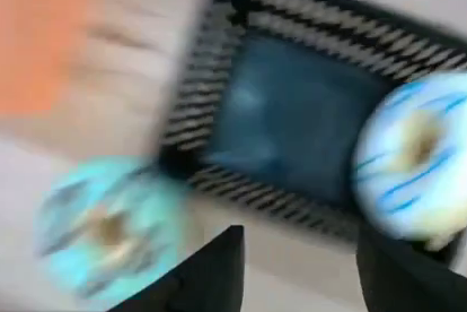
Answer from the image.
Sliding the teal donut straight sideways out of the frame, which way is the shorter trip, left or right? Answer in JSON. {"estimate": "left"}
If this photo were printed across a two-page spread, which page would the small black basket at (304, 53) be on, right or left? Answer in JSON. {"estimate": "right"}
Suppose someone pokes the teal donut so it slides right in the picture; does it go toward the centre or away from the centre of the frame? Answer in JSON. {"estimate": "toward the centre"}
Turned upside down by a half turn, would the image show the small black basket at (304, 53) in its right half? Answer in JSON. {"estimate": "no"}
